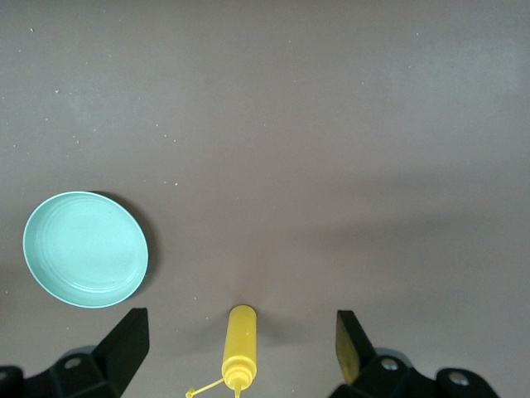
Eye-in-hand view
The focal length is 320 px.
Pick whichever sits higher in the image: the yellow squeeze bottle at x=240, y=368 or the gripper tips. The gripper tips.
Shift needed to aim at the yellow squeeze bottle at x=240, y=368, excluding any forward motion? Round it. 2cm left, 18cm down.
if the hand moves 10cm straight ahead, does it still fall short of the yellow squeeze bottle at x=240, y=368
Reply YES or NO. YES.
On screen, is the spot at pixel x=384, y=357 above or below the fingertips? Below.
